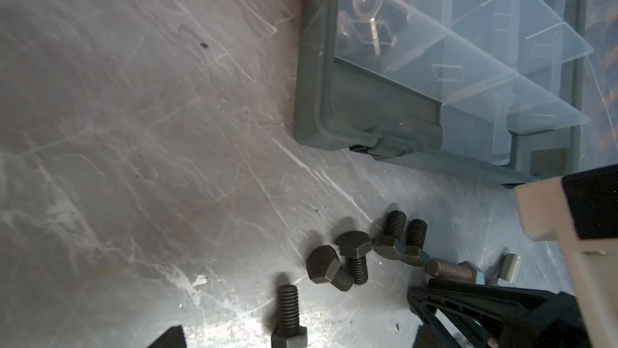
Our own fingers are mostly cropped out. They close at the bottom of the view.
<question>From where this photo was taken, how far away is the lone black bolt located at (x=289, y=318)?
A: 25 cm
B: 15 cm</question>
<answer>B</answer>
